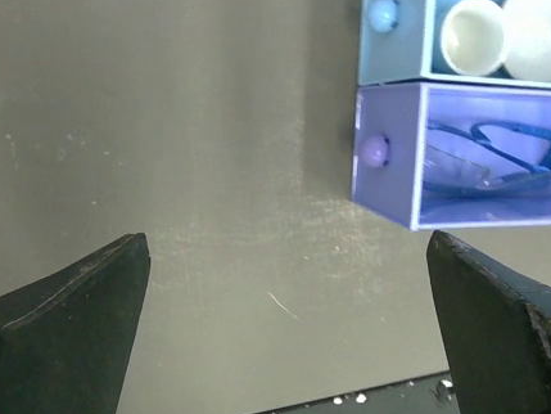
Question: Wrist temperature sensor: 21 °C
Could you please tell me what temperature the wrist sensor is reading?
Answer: The wrist temperature sensor reads 21 °C.

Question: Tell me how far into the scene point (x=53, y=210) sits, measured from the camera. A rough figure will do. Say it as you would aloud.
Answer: Twenty-eight centimetres.

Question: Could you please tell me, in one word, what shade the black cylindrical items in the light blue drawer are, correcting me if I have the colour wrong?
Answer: White

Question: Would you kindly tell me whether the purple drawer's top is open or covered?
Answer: Open

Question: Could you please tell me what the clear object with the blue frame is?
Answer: It is a pair of safety glasses inside the purple drawer.

